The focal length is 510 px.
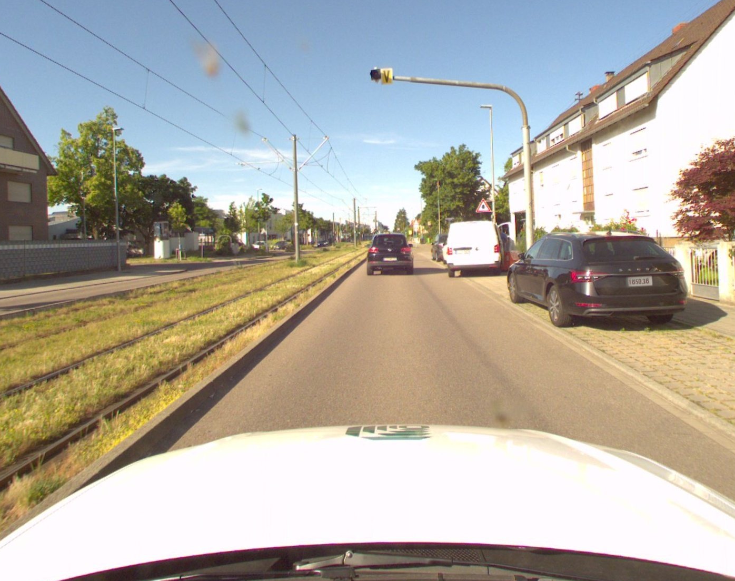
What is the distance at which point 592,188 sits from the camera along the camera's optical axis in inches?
1156

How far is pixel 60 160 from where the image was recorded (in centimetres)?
4396

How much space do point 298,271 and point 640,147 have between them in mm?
17253

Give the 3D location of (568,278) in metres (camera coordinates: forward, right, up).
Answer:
(7.65, 3.04, 0.19)

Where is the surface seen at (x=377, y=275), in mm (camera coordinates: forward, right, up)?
(19632, 434, 614)

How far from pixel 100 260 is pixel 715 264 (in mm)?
30766

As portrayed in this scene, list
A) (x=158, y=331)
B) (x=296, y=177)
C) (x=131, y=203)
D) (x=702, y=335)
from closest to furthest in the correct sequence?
(x=702, y=335) < (x=158, y=331) < (x=296, y=177) < (x=131, y=203)

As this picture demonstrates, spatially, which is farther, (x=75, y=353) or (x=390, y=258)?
(x=390, y=258)

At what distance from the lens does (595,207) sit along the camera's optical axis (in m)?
28.8

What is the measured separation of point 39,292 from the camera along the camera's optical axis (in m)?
19.0

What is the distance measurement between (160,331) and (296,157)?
20449mm

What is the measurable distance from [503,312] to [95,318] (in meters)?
8.25

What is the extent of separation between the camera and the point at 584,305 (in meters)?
7.26

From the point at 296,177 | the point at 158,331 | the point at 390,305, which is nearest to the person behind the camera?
the point at 158,331

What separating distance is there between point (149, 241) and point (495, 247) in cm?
4867

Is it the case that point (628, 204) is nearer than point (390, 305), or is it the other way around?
point (390, 305)

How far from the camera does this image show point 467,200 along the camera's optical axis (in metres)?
63.1

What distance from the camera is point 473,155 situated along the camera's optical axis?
62009 mm

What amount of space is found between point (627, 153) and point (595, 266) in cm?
2098

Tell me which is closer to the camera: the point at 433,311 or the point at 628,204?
the point at 433,311

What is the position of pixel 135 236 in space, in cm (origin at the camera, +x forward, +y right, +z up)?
(6038, -2718, 641)

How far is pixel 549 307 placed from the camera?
27.4 ft

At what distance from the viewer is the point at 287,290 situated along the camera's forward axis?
1471 centimetres
